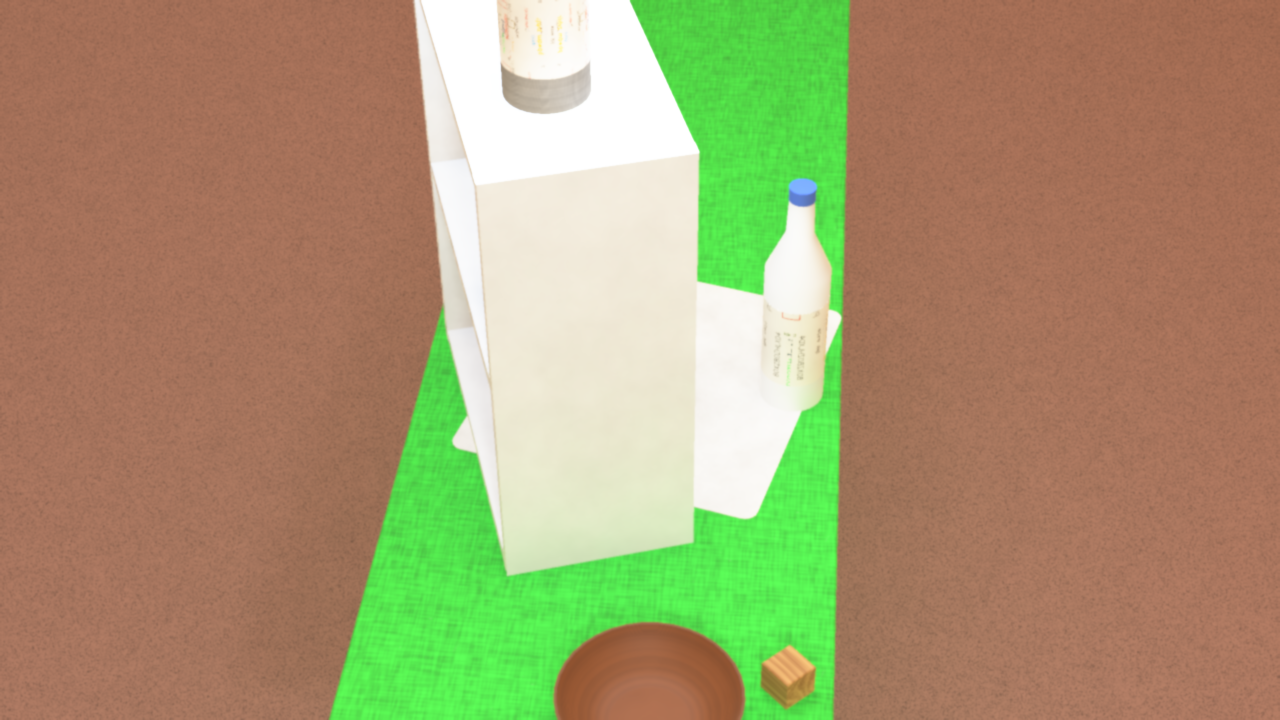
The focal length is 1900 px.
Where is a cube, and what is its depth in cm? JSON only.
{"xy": [788, 677], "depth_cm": 191.0}
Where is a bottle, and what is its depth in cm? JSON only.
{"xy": [795, 309], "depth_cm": 216.2}
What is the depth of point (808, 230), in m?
2.120
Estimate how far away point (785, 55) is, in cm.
286.9
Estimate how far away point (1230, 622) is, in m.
2.918
